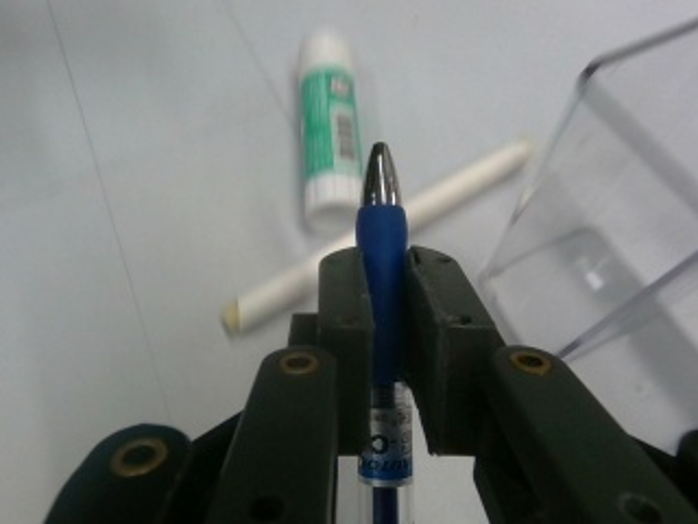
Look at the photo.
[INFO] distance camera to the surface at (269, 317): 0.185 m
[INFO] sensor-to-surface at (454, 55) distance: 0.246 m
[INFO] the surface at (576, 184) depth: 0.112 m
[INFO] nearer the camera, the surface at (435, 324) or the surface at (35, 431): The surface at (435, 324)
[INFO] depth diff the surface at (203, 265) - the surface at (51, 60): -0.056 m
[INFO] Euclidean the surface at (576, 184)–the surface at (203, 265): 0.143 m
